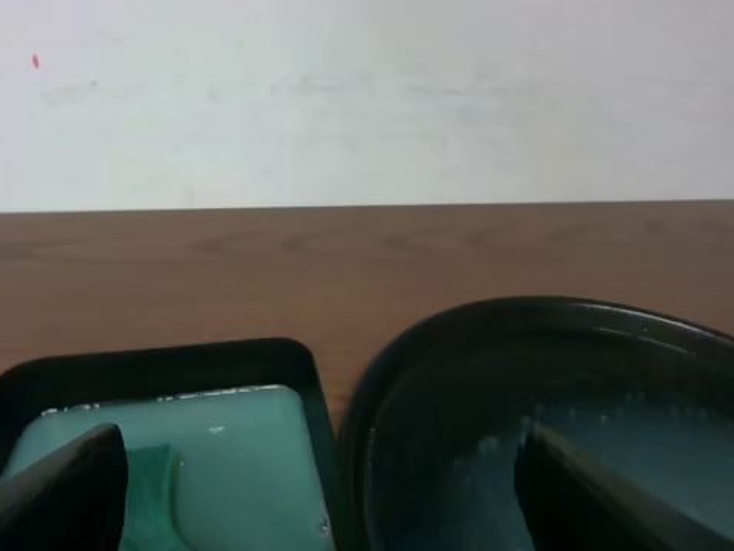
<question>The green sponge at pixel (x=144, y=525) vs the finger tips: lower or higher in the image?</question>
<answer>lower</answer>
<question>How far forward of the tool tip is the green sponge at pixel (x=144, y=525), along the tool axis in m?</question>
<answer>0.083 m</answer>
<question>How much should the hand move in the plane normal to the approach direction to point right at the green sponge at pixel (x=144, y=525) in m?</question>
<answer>left 0.082 m, down 0.132 m</answer>
